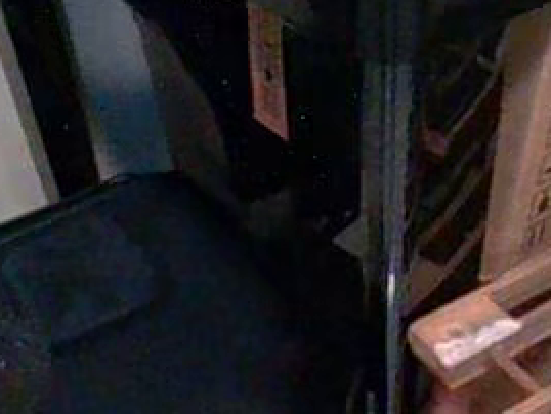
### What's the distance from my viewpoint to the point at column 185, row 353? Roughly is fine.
About 74 centimeters.

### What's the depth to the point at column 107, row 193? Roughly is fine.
Around 91 centimeters.

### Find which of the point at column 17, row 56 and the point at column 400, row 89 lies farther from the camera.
The point at column 17, row 56 lies farther out.

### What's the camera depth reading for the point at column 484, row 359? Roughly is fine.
It's roughly 43 centimeters from the lens.

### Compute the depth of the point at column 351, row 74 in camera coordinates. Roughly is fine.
It's 37 centimeters away.

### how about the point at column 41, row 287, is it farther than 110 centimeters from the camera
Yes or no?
no

